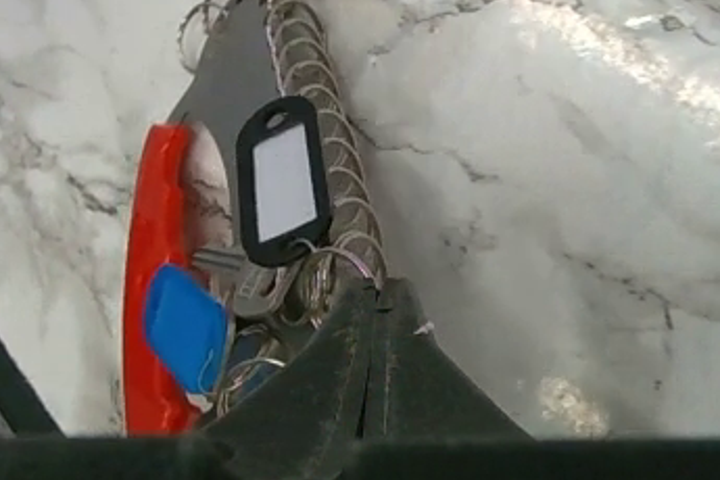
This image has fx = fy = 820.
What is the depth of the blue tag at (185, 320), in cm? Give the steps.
Actual span ≈ 2.9 cm
Endpoints: (185, 270), (185, 389)
Apparent span = 389 - 270 = 119 px
Distance = focal length · actual span / apparent span = 820 · 2.9 / 119 = 20.0 cm
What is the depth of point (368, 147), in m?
0.230
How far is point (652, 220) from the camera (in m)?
0.188
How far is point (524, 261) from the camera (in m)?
0.203
